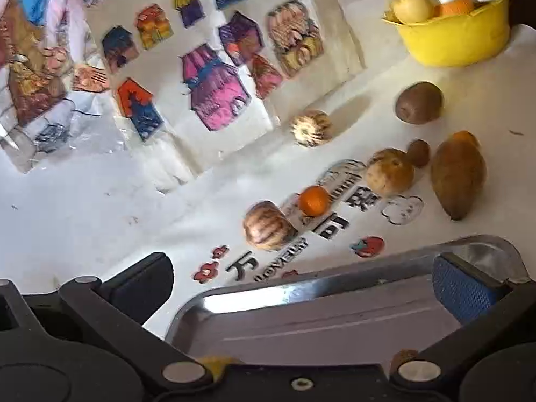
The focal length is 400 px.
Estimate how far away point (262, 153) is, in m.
0.575
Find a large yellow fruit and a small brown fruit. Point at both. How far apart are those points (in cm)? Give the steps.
Large yellow fruit: at (412, 5), depth ≈ 50.1 cm
Small brown fruit: at (419, 103), depth ≈ 46.9 cm
Gap in the image plane ≈ 13.9 cm
Depth gap = 50.1 − 46.9 = 3.2 cm
Straight-line distance = √(gap in the image plane² + depth gap²) = √(13.9² + 3.2²) = 14.3 cm
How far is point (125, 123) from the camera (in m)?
0.471
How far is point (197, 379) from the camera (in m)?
0.054
